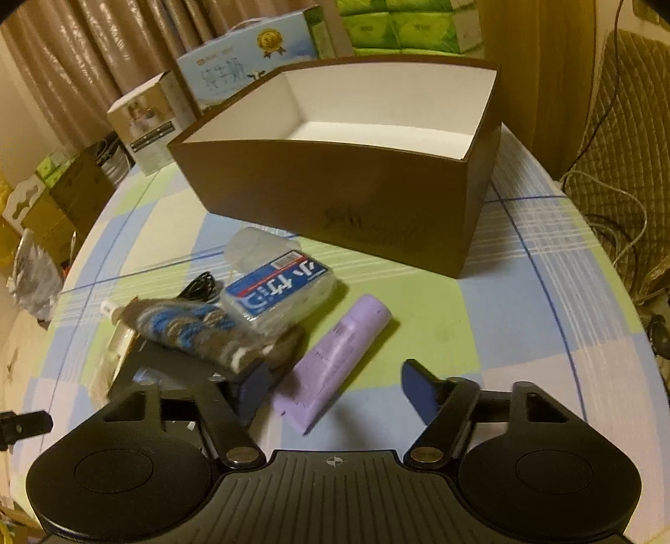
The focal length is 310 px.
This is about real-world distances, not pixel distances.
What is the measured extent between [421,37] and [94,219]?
134.4 cm

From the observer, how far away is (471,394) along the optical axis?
0.269ft

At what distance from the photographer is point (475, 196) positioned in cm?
22.3

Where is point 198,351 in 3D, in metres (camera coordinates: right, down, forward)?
(-0.093, 0.042, 0.199)

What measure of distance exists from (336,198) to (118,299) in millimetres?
332

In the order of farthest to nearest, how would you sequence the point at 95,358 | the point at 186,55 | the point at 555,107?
the point at 555,107 > the point at 186,55 > the point at 95,358

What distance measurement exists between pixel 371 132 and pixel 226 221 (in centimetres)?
24.4

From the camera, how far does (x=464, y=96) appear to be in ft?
1.043

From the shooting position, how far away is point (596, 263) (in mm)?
218

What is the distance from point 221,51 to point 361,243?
473 mm

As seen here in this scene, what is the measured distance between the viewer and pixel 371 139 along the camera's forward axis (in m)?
0.408

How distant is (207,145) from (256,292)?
0.540ft

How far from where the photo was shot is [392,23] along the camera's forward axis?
1.333 ft

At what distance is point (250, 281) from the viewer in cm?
25.0

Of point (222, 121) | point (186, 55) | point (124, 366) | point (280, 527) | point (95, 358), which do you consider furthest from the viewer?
point (186, 55)

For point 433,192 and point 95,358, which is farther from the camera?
point 95,358

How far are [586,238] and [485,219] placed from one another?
0.373 ft

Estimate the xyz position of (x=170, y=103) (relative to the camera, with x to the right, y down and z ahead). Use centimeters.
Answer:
(-32.3, -36.8, 47.4)

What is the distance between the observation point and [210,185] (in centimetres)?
33.8

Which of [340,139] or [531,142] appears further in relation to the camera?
[531,142]

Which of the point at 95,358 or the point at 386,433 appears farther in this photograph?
the point at 95,358

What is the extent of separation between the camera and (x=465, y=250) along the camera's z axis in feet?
0.755

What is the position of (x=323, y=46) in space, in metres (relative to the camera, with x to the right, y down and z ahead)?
(-0.018, -0.432, 0.433)
